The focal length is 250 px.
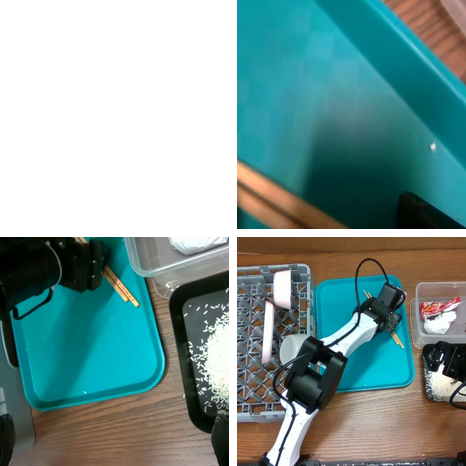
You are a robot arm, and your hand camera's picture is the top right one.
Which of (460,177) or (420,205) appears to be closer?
(420,205)

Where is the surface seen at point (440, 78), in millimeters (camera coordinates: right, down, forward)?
(32, -13, 95)

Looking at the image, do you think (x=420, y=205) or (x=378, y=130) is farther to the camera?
(x=378, y=130)

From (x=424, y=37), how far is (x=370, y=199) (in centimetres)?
7.4

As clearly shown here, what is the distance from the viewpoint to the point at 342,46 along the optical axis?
0.114m

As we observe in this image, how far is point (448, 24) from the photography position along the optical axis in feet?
0.382

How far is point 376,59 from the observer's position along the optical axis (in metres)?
0.110

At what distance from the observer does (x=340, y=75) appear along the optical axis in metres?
0.112

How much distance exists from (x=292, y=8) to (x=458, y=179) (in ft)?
0.346

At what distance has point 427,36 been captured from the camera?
0.115m

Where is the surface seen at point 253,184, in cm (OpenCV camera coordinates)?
(-4.3, 3.0, 10.2)

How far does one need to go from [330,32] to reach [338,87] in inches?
1.06

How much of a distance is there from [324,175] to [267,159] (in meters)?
0.026

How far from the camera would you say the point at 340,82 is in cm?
11.1

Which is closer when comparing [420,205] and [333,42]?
[420,205]

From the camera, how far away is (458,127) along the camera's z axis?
100 mm

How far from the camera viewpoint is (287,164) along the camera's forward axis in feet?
0.346

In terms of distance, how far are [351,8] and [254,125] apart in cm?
6.7

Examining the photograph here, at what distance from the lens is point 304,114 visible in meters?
0.109

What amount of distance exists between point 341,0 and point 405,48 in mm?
36

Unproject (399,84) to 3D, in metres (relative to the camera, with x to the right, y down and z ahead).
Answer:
(0.020, -0.013, 0.109)
